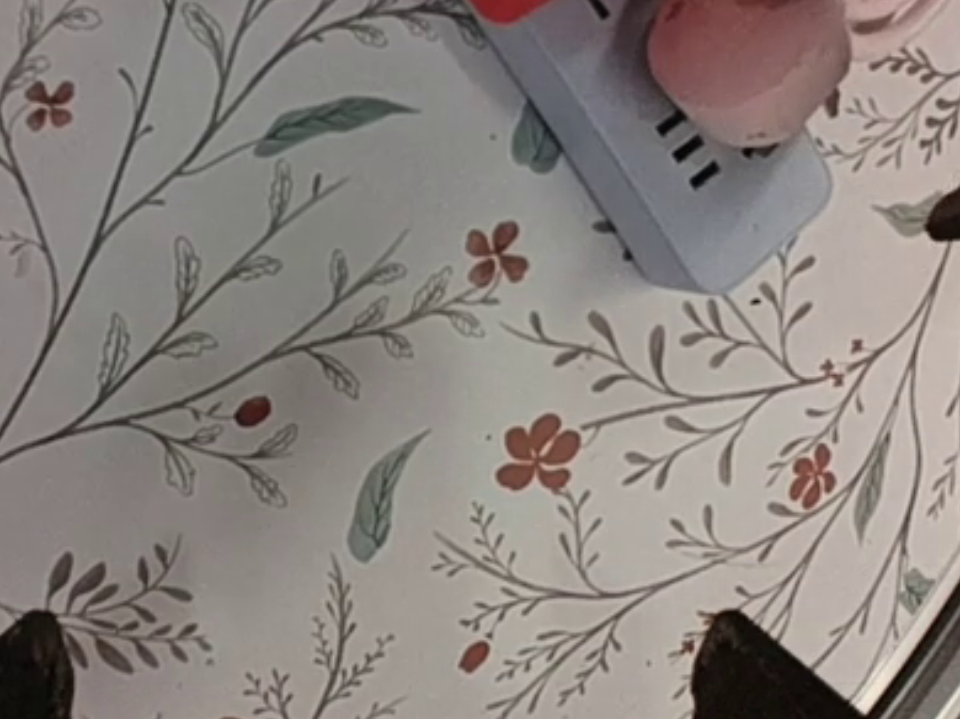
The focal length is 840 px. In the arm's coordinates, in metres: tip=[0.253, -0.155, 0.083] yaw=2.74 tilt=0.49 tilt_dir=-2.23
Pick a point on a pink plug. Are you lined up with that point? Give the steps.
Pink plug: pixel (747, 50)
Where the gripper would land: (332, 495)
Gap right in the image ≈ 0.067 m
Gap up in the image ≈ 0.087 m
Image right, in the arm's axes = (cos(yaw), sin(yaw)) = (cos(2.74), sin(2.74)) = (-0.920, 0.391)
Image up, in the arm's axes = (-sin(yaw), cos(yaw)) = (-0.391, -0.920)
Move = gap right × image right + gap up × image up = 0.067 × (-0.920, 0.391) + 0.087 × (-0.391, -0.920) = (-0.096, -0.054) m
New position = tip + move = (0.253, -0.155) + (-0.096, -0.054) = (0.157, -0.209) m
Distance to move = √((-0.096)² + (-0.054)²) = 0.110 m
Lined up (within 0.02 m)? 0.110 ≥ 0.02, so no
